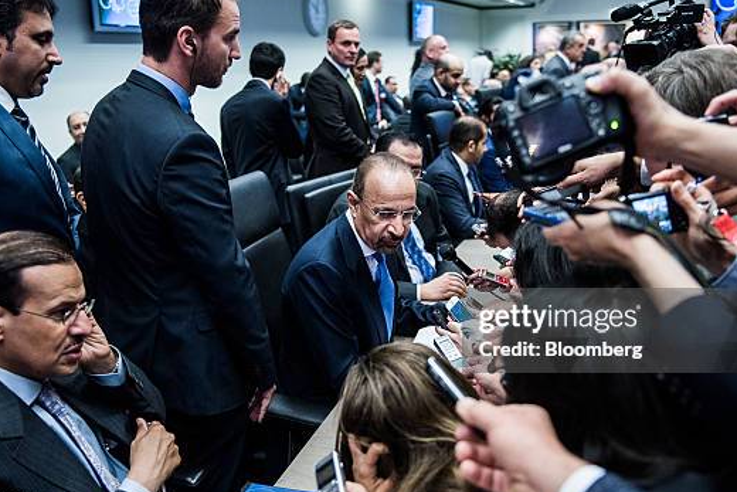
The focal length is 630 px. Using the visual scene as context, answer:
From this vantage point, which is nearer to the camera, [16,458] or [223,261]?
[16,458]

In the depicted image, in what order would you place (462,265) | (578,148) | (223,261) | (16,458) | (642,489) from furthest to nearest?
(462,265), (223,261), (16,458), (578,148), (642,489)

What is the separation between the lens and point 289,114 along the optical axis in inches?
144

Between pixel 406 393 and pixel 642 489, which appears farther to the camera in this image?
pixel 406 393

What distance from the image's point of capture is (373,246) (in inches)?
72.4

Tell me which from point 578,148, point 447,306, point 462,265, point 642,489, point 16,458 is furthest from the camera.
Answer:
point 462,265

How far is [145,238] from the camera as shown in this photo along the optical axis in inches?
59.6

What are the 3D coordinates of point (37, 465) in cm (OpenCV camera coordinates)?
(-59, 39, 115)

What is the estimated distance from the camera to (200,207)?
1480mm

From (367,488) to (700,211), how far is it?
0.61 meters

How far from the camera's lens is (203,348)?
1.61 metres

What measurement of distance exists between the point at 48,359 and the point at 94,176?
1.66ft

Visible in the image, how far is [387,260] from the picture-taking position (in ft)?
6.79

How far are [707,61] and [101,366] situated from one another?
52.3 inches

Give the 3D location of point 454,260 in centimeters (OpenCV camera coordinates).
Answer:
(34, 6, 251)

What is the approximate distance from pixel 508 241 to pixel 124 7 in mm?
3521

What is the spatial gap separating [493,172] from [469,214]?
2.63 feet

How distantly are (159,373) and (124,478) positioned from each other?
0.33 m

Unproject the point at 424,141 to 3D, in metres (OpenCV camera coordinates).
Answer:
(0.39, -0.73, 4.36)

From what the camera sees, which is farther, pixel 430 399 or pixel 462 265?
pixel 462 265

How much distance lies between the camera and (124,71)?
15.3ft

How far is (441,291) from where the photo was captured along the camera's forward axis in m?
2.02

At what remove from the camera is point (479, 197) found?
3.26 metres
